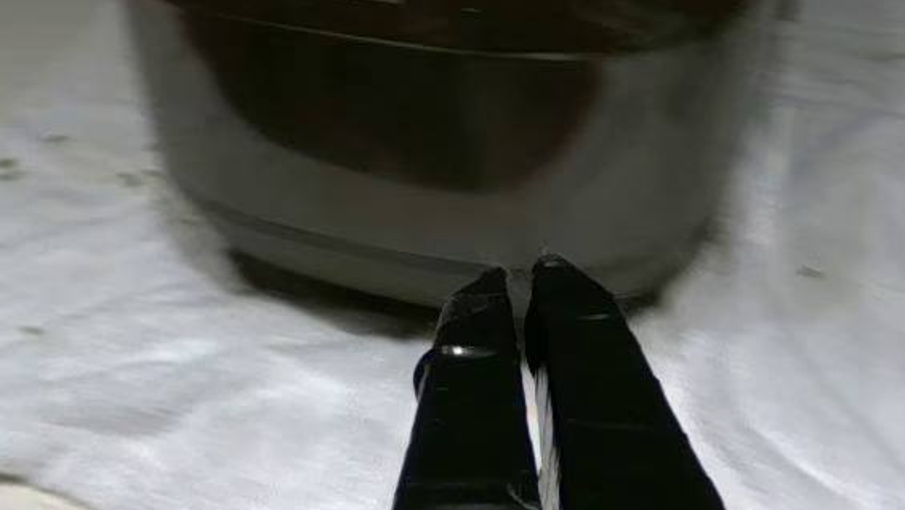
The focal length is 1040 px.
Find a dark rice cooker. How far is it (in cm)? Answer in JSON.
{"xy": [450, 37], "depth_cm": 32.1}
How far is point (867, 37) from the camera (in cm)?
58.3
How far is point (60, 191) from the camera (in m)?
0.54
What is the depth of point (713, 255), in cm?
45.6
